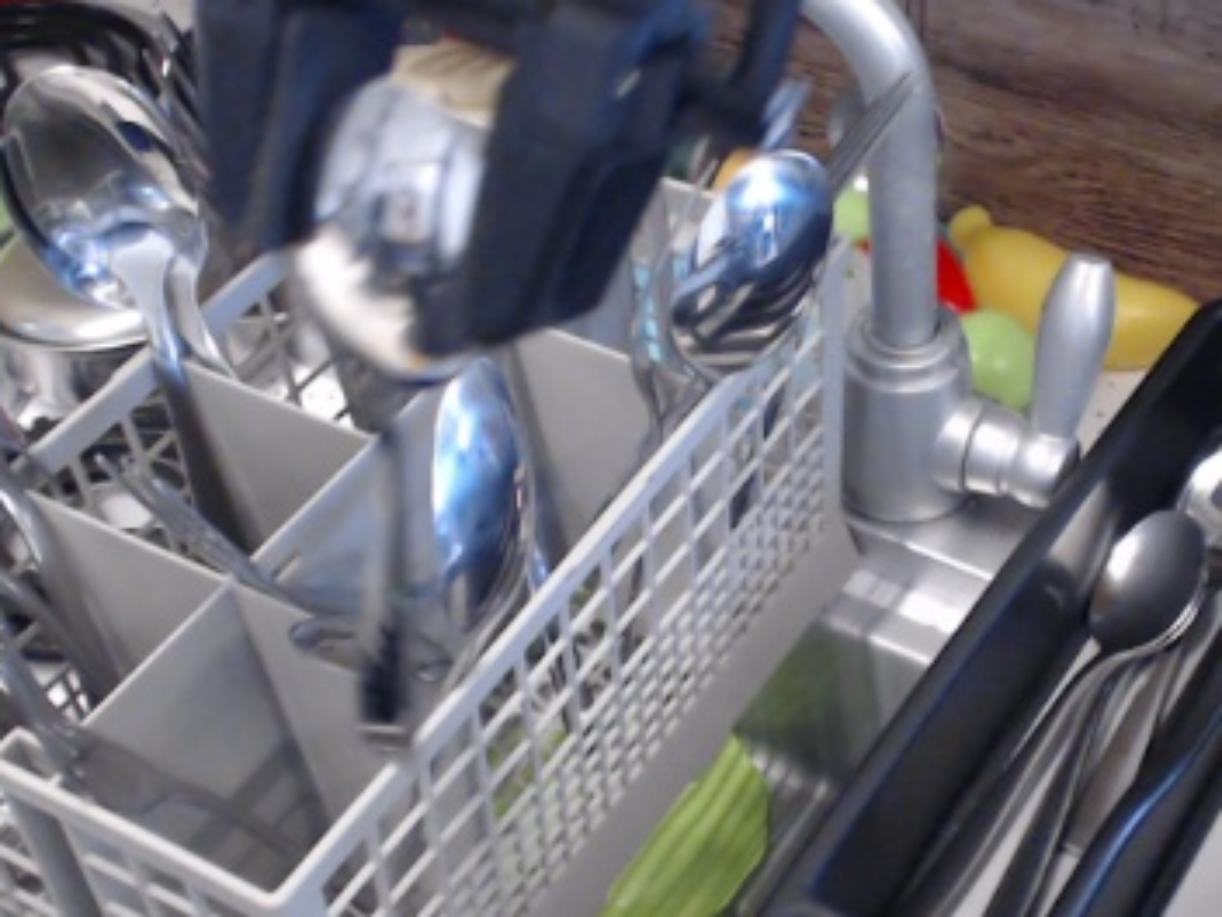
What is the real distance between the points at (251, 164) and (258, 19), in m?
0.021
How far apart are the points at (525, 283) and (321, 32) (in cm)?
5.5
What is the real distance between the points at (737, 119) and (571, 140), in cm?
2.2
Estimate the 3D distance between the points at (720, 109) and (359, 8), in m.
0.064
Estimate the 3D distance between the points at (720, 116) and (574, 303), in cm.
4.4
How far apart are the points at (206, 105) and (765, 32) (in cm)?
8.1
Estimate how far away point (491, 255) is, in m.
0.282
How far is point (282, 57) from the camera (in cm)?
28.9
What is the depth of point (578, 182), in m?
0.275
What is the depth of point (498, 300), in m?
0.284
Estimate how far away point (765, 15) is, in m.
0.270
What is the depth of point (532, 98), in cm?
27.2
